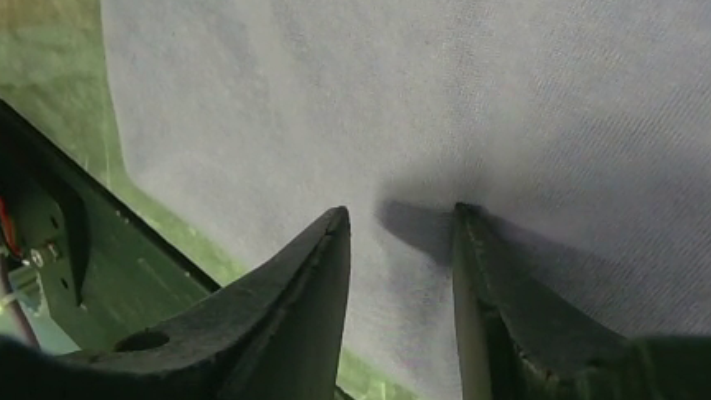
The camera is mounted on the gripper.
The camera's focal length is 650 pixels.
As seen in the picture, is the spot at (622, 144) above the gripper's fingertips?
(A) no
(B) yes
B
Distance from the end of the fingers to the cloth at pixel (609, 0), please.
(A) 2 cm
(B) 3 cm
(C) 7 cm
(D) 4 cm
C
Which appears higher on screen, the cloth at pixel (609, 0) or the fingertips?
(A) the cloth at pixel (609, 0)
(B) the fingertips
A
